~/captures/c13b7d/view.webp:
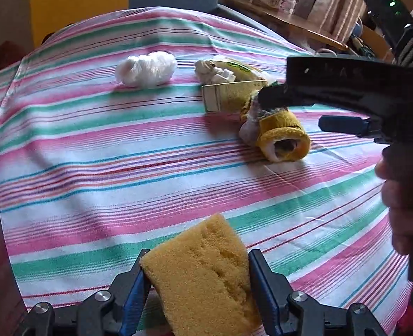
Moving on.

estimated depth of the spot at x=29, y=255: 4in
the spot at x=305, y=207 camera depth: 7in
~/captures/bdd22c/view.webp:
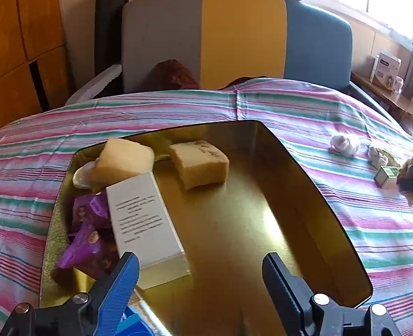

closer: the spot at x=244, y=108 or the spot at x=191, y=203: the spot at x=191, y=203
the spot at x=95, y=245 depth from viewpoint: 7in
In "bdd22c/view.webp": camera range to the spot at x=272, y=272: 4in
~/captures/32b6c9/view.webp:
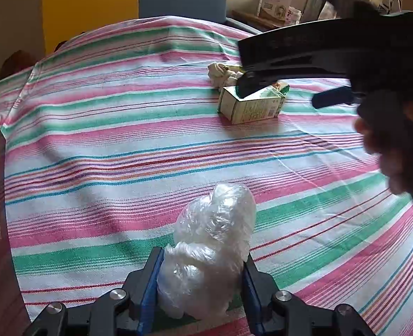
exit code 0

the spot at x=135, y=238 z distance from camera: 5in
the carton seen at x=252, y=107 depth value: 9in
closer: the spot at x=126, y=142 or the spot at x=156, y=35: the spot at x=126, y=142
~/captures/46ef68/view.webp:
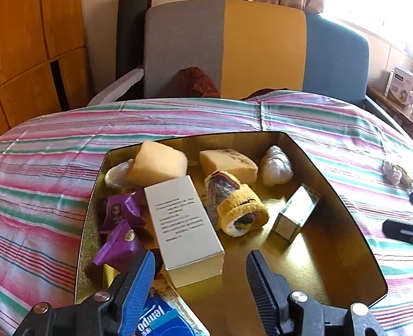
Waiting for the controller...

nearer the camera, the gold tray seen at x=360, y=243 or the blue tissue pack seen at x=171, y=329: the blue tissue pack
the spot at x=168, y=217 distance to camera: 8in
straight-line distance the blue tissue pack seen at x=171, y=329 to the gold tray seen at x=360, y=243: 8in
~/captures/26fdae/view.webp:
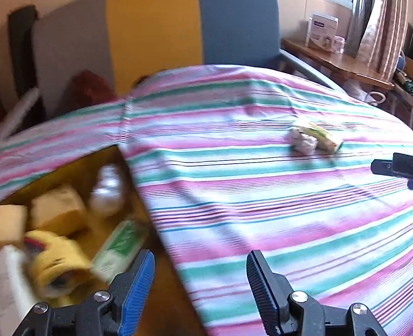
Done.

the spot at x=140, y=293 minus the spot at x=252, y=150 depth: -10in
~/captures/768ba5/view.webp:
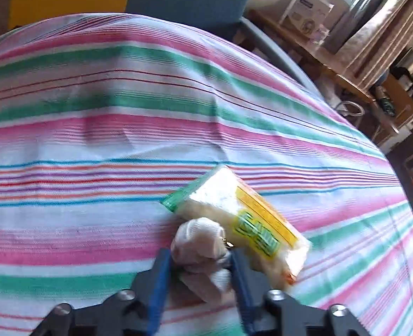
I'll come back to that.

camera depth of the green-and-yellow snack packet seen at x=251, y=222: 5in
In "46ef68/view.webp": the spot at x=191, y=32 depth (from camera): 34in
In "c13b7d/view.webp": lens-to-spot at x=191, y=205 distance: 6in
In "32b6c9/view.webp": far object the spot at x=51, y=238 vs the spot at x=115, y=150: the spot at x=115, y=150
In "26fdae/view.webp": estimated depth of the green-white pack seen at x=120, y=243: 7in
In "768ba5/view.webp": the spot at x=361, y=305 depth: 6in
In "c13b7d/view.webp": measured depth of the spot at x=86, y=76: 10in
